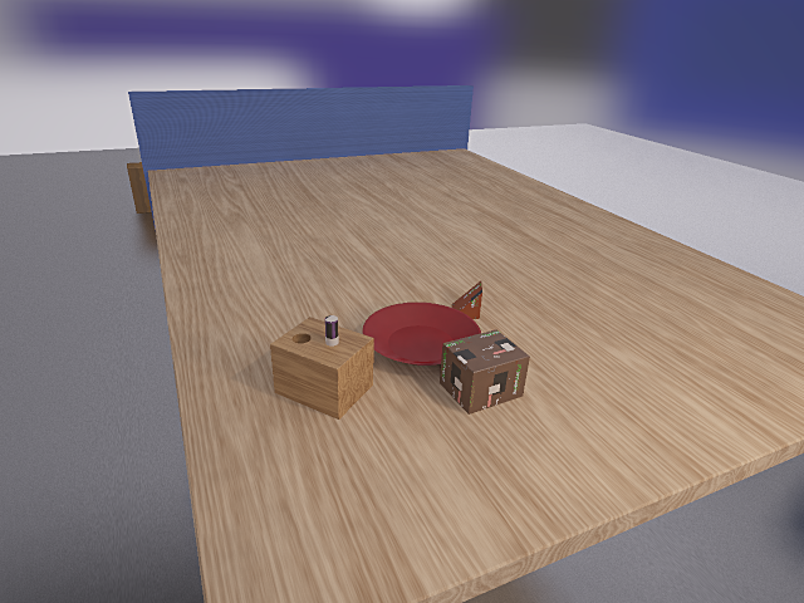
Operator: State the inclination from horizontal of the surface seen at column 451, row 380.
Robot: about 90 degrees
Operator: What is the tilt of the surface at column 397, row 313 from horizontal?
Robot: about 33 degrees
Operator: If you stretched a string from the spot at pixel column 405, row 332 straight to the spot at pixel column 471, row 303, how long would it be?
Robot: about 11.1cm
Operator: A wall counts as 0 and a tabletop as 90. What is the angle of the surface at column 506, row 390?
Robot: about 0 degrees
